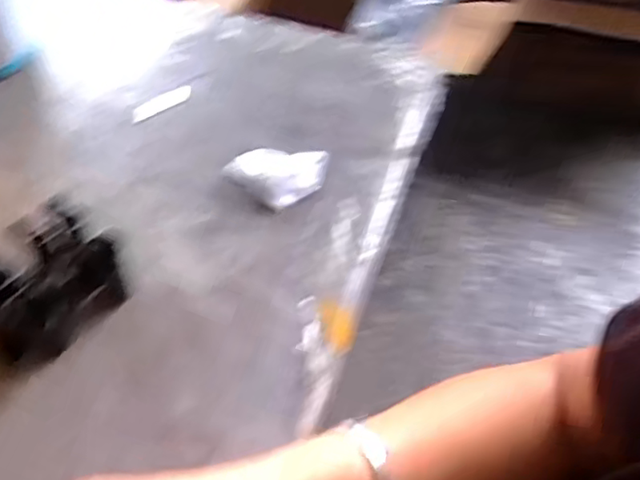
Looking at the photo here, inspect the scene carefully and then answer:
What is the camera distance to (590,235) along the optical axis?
149.8 cm

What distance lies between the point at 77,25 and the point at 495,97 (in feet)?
3.41

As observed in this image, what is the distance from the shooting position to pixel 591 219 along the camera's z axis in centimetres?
152.7

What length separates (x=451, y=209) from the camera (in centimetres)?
155.7

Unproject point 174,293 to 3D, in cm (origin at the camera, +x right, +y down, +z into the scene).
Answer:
(-10.5, 3.8, 42.7)

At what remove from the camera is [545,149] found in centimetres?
158.8

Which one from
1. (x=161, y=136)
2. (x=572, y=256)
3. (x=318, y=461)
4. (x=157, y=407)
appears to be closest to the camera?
(x=318, y=461)

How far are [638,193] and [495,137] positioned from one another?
356 millimetres

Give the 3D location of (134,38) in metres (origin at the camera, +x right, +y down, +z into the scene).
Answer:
(-0.235, -0.256, 0.749)

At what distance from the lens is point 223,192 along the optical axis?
48.9 centimetres

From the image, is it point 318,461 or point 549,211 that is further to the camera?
point 549,211

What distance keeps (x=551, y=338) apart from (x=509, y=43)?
659mm

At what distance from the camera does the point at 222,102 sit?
557 millimetres

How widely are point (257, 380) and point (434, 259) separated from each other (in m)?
1.10

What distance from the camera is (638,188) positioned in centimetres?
156.9

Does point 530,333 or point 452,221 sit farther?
point 452,221

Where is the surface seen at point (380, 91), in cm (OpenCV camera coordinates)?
(5.6, -14.1, 58.9)

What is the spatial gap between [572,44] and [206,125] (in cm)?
120.0

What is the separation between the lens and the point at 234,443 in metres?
0.37

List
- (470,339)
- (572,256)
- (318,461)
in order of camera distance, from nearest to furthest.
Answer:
1. (318,461)
2. (470,339)
3. (572,256)

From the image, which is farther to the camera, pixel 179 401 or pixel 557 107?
pixel 557 107

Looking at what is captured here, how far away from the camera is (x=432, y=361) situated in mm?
1295

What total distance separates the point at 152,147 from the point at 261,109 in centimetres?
10.8
